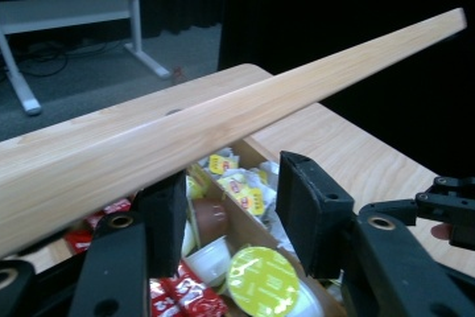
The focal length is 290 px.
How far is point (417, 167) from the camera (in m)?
0.439
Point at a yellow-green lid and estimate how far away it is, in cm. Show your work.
Pixel: (263, 283)
Endpoints: (227, 281), (298, 281)
Size in the image = 298 - 227 = 71 px
Physical size ≈ 5.3 cm
Distance = focal length · physical size / size in the image = 290 · 5.3 / 71 = 21.6 cm
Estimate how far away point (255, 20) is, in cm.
118.9
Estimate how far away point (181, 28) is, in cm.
233.8
